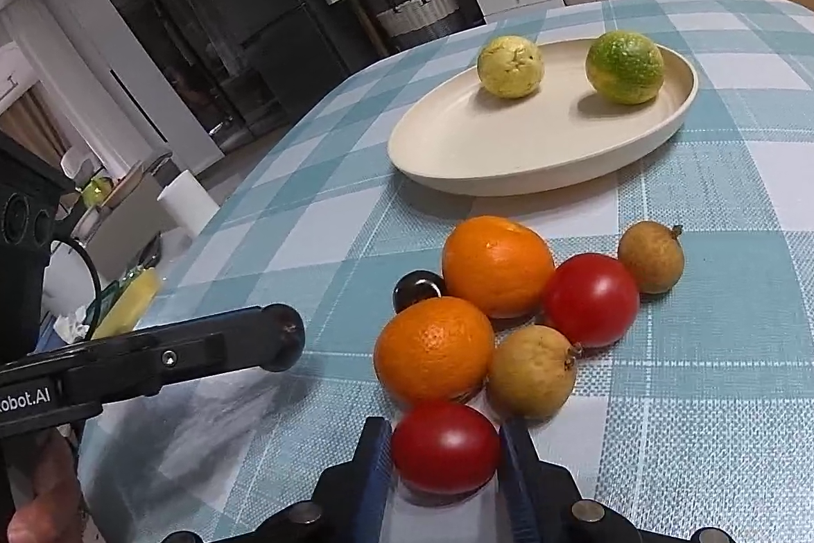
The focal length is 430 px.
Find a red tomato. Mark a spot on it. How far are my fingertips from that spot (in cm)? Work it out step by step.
Where the fingertips would meet: pixel (447, 447), depth ≈ 12.9 cm
Red tomato: pixel (446, 446), depth ≈ 11.2 cm
Forward = object depth − fingertip depth = 11.2 − 12.9 = -1.7 cm
Right of the fingertips ≈ 0.0 cm
Down from the fingertips ≈ -0.5 cm
Total distance = √(forward² + right² + down²) = √((-1.7)² + 0.0² + (-0.5)²) = 1.8 cm
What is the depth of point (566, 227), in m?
0.182
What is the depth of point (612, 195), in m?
0.182
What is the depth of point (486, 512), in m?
0.121
